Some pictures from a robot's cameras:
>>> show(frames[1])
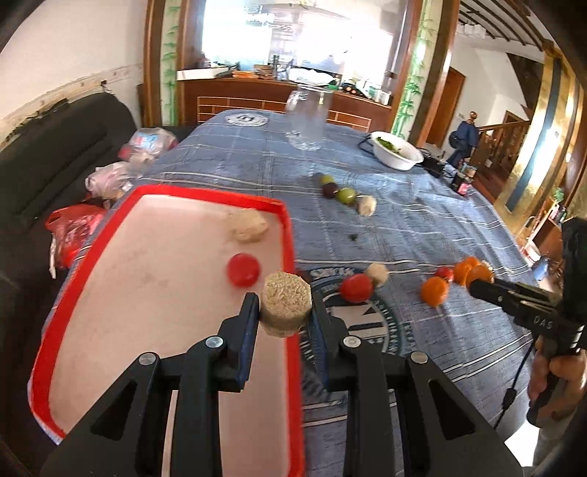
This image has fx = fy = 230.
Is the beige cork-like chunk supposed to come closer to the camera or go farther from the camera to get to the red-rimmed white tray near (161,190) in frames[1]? farther
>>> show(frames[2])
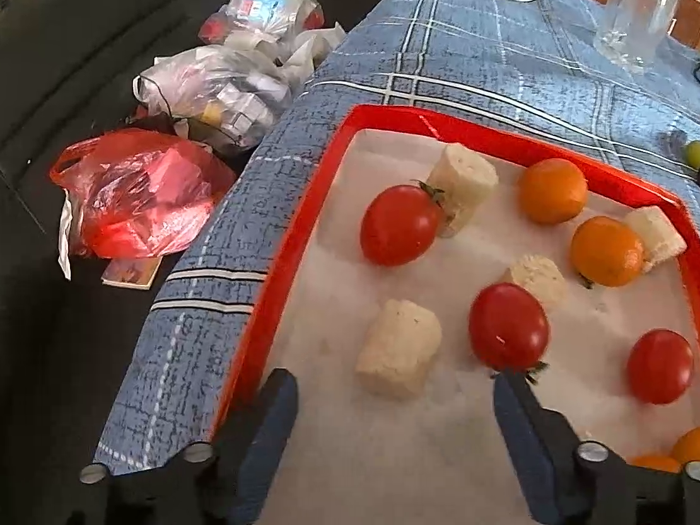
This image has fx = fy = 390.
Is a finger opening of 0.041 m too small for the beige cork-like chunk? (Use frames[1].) no
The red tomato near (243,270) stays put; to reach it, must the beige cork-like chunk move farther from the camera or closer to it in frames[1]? farther
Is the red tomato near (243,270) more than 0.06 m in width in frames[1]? no
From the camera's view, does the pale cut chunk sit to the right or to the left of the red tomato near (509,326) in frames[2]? left
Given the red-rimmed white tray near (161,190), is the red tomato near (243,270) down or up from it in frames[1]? down
